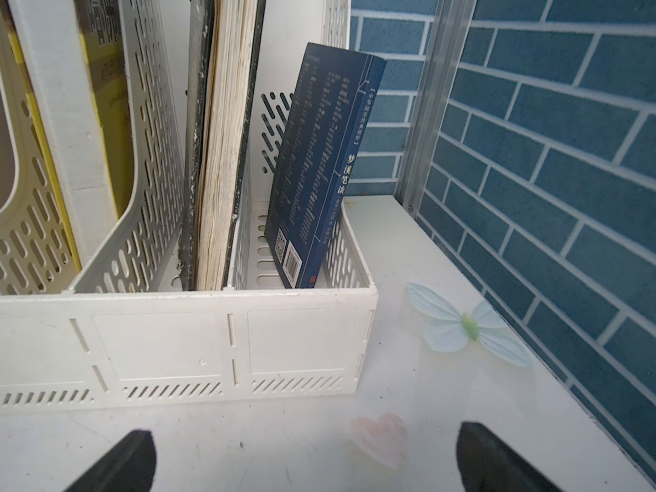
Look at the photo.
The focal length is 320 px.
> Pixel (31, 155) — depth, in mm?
217 mm.
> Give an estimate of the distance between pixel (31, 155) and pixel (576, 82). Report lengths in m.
0.463 m.
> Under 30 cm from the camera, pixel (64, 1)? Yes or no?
Yes.
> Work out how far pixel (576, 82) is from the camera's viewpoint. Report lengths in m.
0.315 m.
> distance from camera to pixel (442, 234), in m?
0.492 m.
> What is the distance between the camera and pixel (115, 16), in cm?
20.3 cm.
